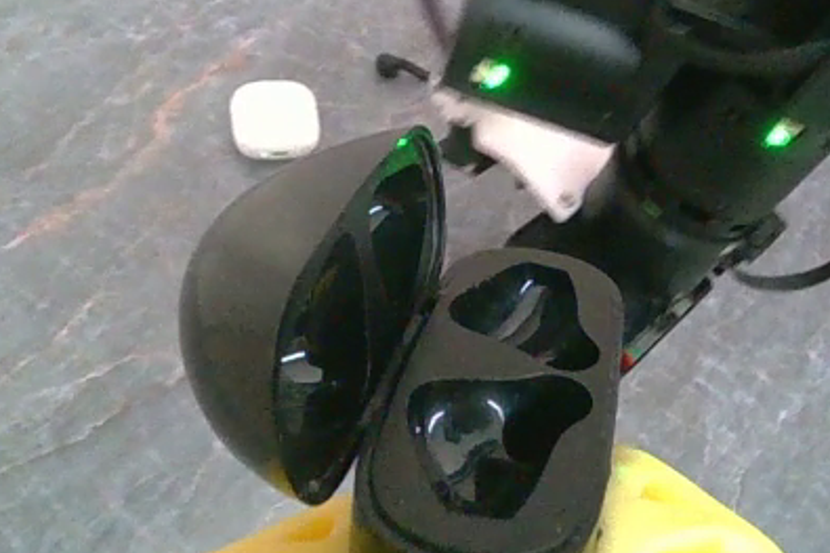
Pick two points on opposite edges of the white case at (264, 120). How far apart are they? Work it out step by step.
Physical size ≈ 4.7 cm
Opposite edges: (230, 120), (320, 120)
Size in the image = 320 - 230 = 90 px
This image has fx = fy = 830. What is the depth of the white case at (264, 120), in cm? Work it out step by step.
Distance = focal length * physical size / size in the image = 830 * 4.7 / 90 = 43.3 cm
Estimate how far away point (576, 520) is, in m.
0.064
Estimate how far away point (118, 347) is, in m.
0.365
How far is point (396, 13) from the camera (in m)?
0.520
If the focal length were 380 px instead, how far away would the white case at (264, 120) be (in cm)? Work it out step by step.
Distance = focal length * physical size / size in the image = 380 * 4.7 / 90 = 19.8 cm
